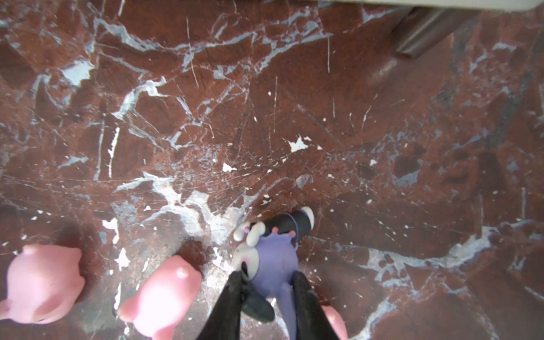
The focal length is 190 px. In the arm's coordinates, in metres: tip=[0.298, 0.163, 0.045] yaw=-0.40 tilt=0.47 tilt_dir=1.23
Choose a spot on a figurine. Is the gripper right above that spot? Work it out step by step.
Figurine: pixel (273, 262)
Spot straight below the gripper: (262, 281)
Error right in the picture ≈ 0.006 m
Error up in the picture ≈ 0.011 m
Picture right, in the arm's axes = (cos(yaw), sin(yaw)) = (cos(-0.40), sin(-0.40)) = (0.921, -0.389)
Picture up, in the arm's axes = (-sin(yaw), cos(yaw)) = (0.389, 0.921)
Move = error right · picture right + error up · picture up = 0.006 · (0.921, -0.389) + 0.011 · (0.389, 0.921) = (0.010, 0.008) m
Goal = tip + move = (0.298, 0.163) + (0.010, 0.008) = (0.308, 0.171) m
Length of the move = √(0.010² + 0.008²) = 0.013 m
Lined up (within 0.02 m)? 0.013 < 0.02, so yes
